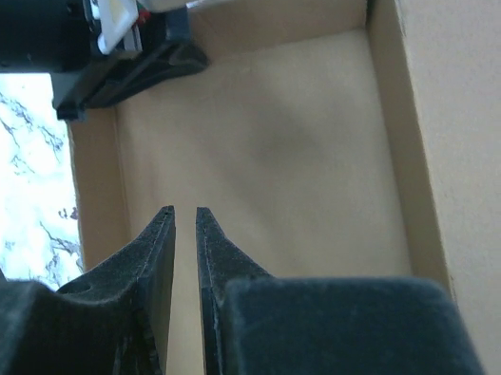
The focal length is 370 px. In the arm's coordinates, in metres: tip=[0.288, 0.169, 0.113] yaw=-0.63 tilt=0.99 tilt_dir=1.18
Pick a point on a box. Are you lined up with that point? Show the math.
Box: pixel (293, 138)
Going straight down, the gripper lands at: (245, 207)
Offset right in the image ≈ 0.033 m
Offset up in the image ≈ 0.044 m
Image right, in the arm's axes = (cos(yaw), sin(yaw)) = (cos(-0.63), sin(-0.63)) = (0.808, -0.589)
Image up, in the arm's axes = (-sin(yaw), cos(yaw)) = (0.589, 0.808)
Move = offset right * image right + offset up * image up = 0.033 * (0.808, -0.589) + 0.044 * (0.589, 0.808) = (0.053, 0.016) m
Target = tip + move = (0.288, 0.169) + (0.053, 0.016) = (0.341, 0.185) m
Length of the move = sqrt(0.053^2 + 0.016^2) = 0.055 m
Lined up (within 0.02 m)? 0.055 >= 0.02, so no
